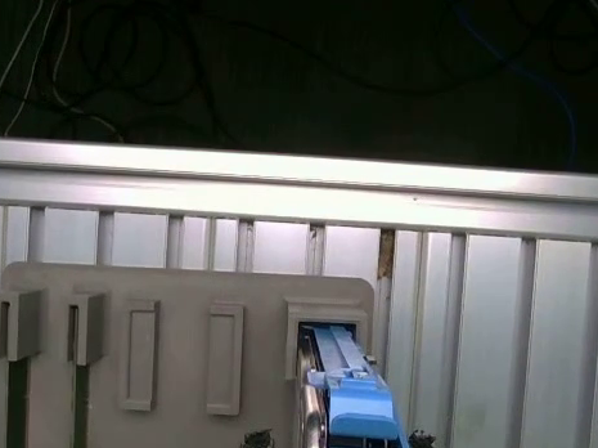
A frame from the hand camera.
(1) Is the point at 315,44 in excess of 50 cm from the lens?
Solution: yes
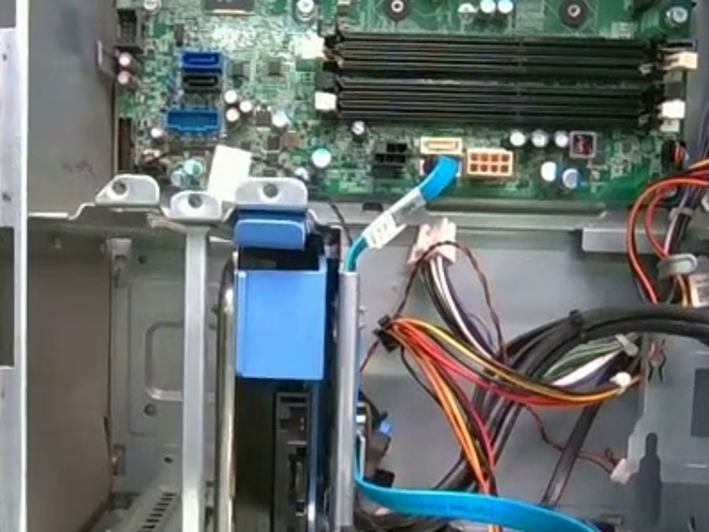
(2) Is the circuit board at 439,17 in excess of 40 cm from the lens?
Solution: no
